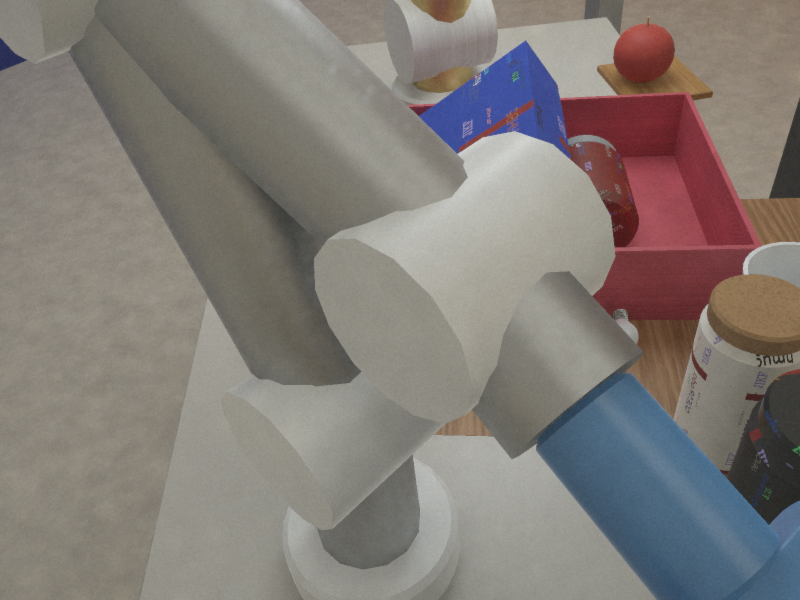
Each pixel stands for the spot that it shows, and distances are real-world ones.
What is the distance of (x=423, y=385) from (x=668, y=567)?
0.343 ft

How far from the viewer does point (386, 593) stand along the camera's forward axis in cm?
41.0

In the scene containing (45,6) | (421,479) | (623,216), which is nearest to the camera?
(45,6)

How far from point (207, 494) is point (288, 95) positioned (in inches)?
13.71

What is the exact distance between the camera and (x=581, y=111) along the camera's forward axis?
0.75 metres

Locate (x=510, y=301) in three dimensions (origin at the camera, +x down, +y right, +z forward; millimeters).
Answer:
(1, 39, 251)

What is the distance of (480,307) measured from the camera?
244 mm

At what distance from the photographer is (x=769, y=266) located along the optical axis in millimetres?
529

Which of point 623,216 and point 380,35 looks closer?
point 623,216

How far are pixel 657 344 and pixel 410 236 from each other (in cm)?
39.5

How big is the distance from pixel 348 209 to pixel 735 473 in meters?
0.27

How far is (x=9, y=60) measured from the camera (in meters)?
3.38

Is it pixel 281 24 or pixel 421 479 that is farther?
pixel 421 479

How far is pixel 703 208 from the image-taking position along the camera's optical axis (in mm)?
673

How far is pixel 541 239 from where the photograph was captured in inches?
10.35

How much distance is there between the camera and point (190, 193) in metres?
0.29

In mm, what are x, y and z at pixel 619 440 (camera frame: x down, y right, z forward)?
(48, 75, 245)
